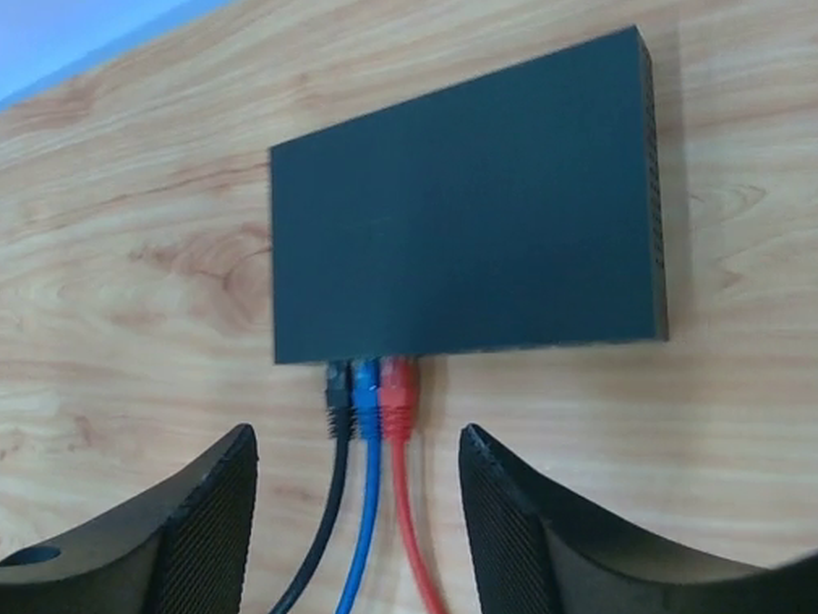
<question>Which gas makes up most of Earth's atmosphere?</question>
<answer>Nitrogen makes up most of Earth's atmosphere.</answer>
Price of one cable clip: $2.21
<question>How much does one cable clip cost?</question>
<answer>One cable clip costs $2.21.</answer>
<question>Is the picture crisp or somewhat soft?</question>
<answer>Somewhat soft</answer>
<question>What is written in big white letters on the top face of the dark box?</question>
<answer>Nothing; its top face is plain</answer>
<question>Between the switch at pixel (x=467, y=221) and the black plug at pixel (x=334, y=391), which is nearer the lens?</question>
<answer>The switch is nearer the lens.</answer>
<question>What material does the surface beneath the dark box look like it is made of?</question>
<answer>Wood, or a wood-look laminate</answer>
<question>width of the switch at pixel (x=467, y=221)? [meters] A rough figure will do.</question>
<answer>Something like 0.10 metres.</answer>
